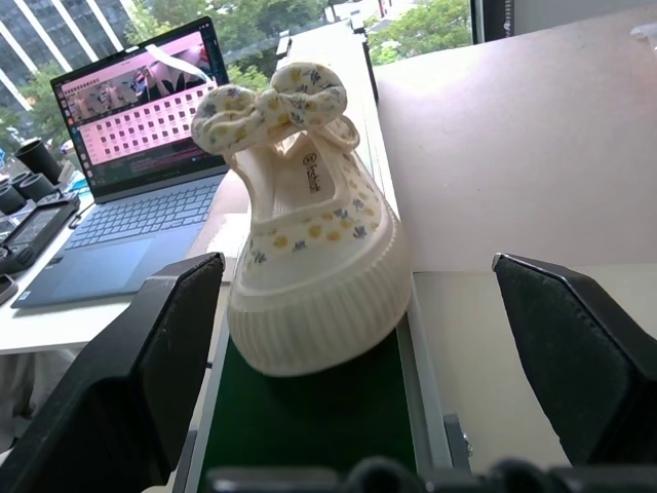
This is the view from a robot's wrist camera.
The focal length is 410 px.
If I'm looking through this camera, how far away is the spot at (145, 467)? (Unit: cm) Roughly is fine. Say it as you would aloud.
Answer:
seven centimetres
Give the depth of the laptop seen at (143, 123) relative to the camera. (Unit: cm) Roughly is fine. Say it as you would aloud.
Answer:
sixty-three centimetres
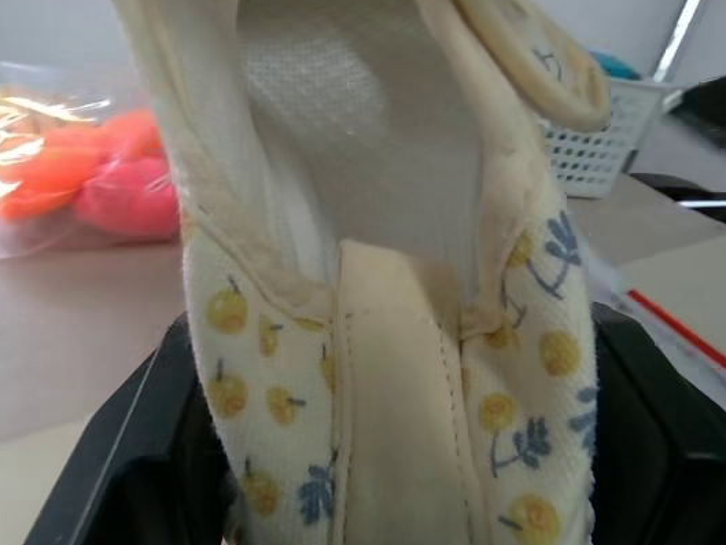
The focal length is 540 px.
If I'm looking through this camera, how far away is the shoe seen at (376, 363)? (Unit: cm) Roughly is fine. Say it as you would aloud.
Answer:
six centimetres
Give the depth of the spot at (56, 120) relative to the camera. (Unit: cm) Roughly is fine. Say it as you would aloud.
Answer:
thirty-five centimetres
